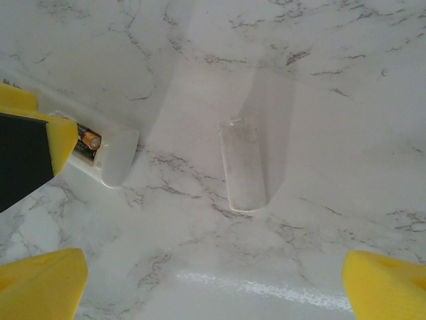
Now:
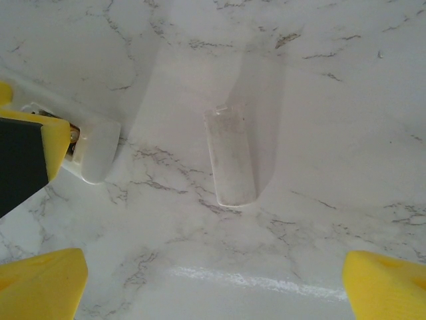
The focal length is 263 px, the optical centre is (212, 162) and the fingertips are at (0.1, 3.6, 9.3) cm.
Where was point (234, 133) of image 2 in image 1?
[246, 143]
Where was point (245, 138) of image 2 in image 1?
[257, 147]
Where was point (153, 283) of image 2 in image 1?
[166, 283]
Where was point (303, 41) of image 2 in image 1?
[312, 58]
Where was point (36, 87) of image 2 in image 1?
[60, 96]
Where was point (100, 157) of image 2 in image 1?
[118, 162]
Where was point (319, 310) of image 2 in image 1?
[325, 310]
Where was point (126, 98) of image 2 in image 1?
[145, 108]
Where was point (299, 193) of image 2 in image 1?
[307, 200]
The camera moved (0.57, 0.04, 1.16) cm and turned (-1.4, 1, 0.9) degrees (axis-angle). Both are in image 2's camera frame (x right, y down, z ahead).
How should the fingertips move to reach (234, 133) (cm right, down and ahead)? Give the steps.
Match in image 1: (246, 143)
Lens distortion: small
With the camera's turn undone = (246, 143) rotated by (1.4, -1, -0.9) degrees = (241, 136)
Shift in x = 241 - 234 = 7 px, too small to triangulate
Depth ~ 15.5 cm
Right of the camera = (x - centre x) * depth / focal length = (234 - 212) * 15.5 / 263 = 1.3 cm
Down from the camera = (y - centre y) * depth / focal length = (133 - 162) * 15.5 / 263 = -1.7 cm
Offset = (right, down, depth) - fingertips = (1.3, -1.7, 15.5) - (0.1, 3.6, 9.3) = (1.2, -5.3, 6.2) cm
Would the fingertips close on that exact spot? no
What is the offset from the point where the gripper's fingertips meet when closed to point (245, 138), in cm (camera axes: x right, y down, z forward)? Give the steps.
Match in image 1: (257, 147)
Lens distortion: small
With the camera's turn undone = (257, 147) rotated by (1.4, -1, -0.9) degrees = (252, 140)
Shift in x = 252 - 245 = 7 px, too small to triangulate
Depth ~ 15.5 cm
Right of the camera = (x - centre x) * depth / focal length = (245 - 212) * 15.5 / 263 = 1.9 cm
Down from the camera = (y - centre y) * depth / focal length = (138 - 162) * 15.5 / 263 = -1.4 cm
Offset = (right, down, depth) - fingertips = (1.9, -1.4, 15.5) - (0.1, 3.6, 9.3) = (1.8, -5.0, 6.2) cm
Would the fingertips close on that exact spot? no
